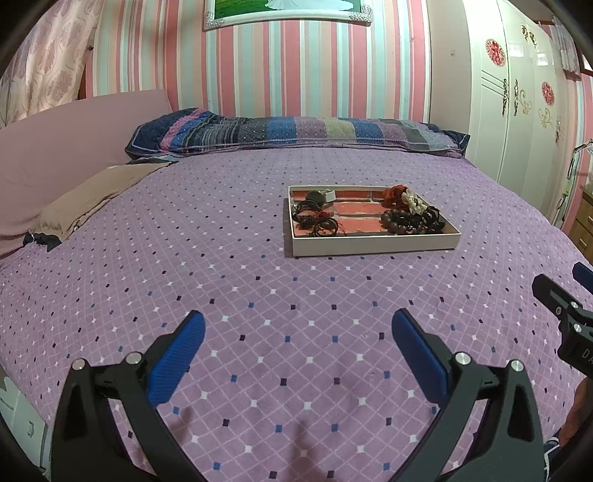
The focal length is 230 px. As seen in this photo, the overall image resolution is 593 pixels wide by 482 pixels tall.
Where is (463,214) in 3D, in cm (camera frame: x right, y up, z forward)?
(45.9, 7.9, 50.4)

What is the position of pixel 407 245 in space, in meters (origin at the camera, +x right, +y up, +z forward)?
(0.192, -0.004, 0.366)

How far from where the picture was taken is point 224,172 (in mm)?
805

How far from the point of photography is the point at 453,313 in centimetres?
25.0

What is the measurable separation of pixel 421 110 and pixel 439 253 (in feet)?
6.002

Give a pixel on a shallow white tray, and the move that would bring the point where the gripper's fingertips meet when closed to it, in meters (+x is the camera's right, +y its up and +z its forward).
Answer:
(374, 247), offset (0.129, 0.028, 0.234)

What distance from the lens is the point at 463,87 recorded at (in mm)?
959

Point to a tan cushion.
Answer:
[93, 197]

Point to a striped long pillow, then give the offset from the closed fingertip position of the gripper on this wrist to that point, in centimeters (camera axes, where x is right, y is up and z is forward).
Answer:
[297,134], offset (-0.1, 62.6, 100.9)

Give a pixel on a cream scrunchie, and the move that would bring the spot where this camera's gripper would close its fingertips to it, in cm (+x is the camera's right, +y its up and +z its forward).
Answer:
[416, 205], offset (26.8, 11.9, 33.0)

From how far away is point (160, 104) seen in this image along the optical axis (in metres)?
1.393

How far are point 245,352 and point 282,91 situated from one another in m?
1.863

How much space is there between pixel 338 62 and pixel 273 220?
5.527ft

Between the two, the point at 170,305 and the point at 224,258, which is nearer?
the point at 170,305

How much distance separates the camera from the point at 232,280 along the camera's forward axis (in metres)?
0.320

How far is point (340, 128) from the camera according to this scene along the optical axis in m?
1.145

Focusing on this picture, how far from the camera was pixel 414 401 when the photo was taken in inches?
6.54

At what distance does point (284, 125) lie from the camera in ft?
3.792

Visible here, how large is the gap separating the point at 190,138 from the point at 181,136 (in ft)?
0.265

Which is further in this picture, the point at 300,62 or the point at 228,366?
the point at 300,62

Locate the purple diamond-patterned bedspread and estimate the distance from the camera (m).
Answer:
(185, 267), 0.341 m

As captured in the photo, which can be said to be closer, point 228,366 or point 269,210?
point 228,366
